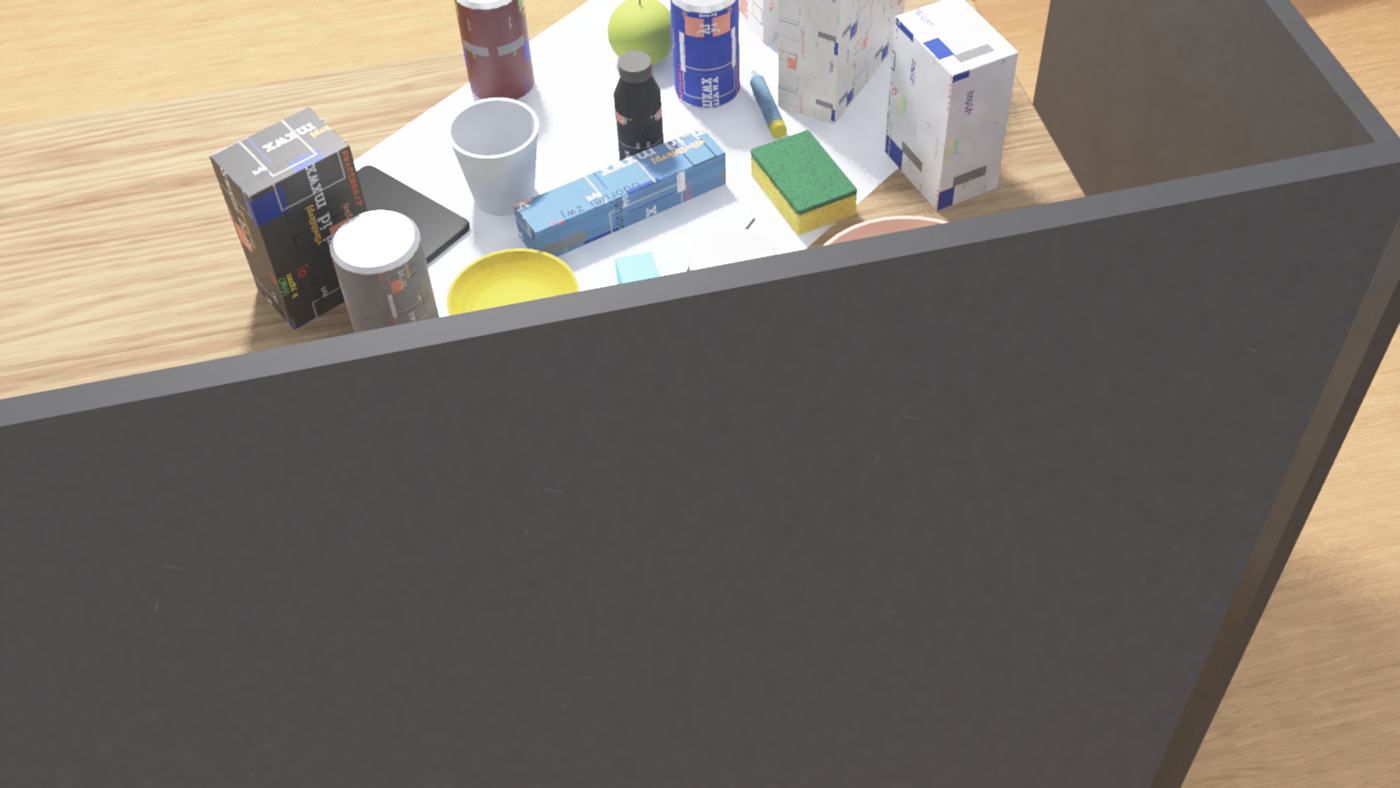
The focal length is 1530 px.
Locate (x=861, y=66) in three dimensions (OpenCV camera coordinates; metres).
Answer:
(0.159, -0.322, 1.508)

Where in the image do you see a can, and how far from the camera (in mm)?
[383, 271], 1243 mm

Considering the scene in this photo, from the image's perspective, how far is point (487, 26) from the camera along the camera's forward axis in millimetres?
1461

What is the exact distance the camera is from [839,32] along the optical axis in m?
1.418

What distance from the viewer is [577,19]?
1625 mm

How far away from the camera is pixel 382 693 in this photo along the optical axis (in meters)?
1.119

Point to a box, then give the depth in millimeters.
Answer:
(949,101), 1321 millimeters

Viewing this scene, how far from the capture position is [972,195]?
1428 mm

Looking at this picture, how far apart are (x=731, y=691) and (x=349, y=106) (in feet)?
2.362

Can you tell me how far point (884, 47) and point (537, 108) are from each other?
35.5cm

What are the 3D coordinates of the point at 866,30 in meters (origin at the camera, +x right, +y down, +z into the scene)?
(0.161, -0.351, 1.482)

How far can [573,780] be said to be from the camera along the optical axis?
128.9 centimetres

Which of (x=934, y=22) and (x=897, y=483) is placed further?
(x=934, y=22)

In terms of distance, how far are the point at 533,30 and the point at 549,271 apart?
1.766 metres

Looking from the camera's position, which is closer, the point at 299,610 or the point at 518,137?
the point at 299,610

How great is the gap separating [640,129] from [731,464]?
0.509 m

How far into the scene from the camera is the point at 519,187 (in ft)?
4.625

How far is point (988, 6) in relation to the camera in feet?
9.904
